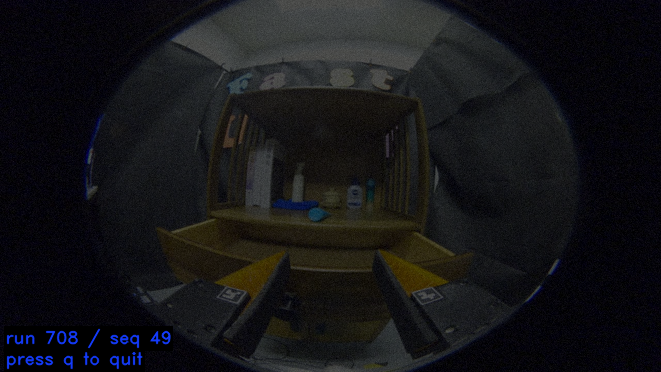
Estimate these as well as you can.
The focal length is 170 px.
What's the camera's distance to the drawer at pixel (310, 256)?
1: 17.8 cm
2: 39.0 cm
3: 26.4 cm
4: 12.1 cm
2
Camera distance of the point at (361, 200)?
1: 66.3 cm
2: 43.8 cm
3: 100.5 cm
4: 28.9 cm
1
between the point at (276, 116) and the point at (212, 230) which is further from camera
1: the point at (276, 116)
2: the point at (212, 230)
1
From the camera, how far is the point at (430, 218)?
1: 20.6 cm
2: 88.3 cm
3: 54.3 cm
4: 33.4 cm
2
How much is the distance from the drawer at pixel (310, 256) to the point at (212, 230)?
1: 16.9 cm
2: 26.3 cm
2
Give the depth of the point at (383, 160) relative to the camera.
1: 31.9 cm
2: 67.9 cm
2
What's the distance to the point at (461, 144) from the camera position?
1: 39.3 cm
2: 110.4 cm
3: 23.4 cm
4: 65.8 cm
4
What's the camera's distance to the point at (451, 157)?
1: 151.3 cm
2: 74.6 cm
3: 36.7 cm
2
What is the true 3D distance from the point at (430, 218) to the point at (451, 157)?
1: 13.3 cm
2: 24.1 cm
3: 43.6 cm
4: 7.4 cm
3
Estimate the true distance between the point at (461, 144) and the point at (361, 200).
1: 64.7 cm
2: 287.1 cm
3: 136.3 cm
1
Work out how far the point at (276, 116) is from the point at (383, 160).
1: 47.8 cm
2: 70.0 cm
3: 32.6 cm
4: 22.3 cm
1
